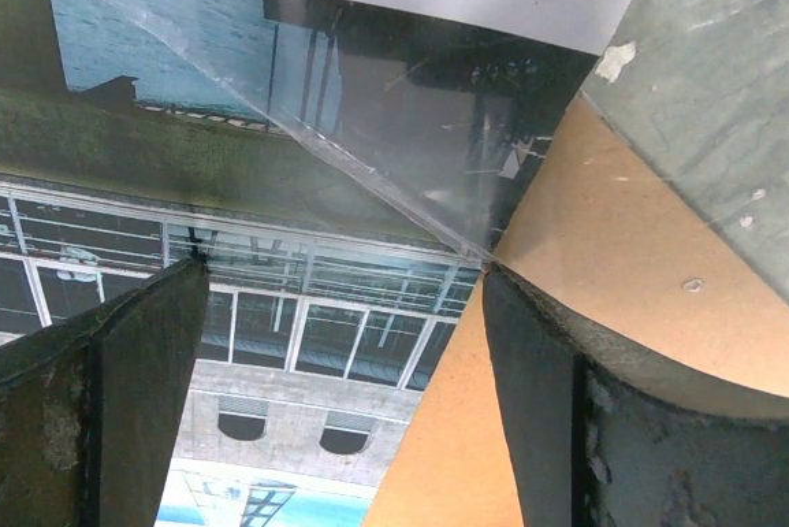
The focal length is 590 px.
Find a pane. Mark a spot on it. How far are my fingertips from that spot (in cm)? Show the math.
Where the fingertips would meet: pixel (341, 271), depth ~ 14.9 cm
Pane: pixel (264, 318), depth ~ 16.6 cm
Forward = object depth - fingertip depth = 16.6 - 14.9 = 1.7 cm
Right of the fingertips ~ -2.2 cm
Down from the fingertips ~ 1.5 cm
Total distance = sqrt(forward**2 + right**2 + down**2) = sqrt(1.7**2 + (-2.2)**2 + 1.5**2) = 3.2 cm
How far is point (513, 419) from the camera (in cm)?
11.9
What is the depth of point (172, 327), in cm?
12.3
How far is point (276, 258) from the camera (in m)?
0.149
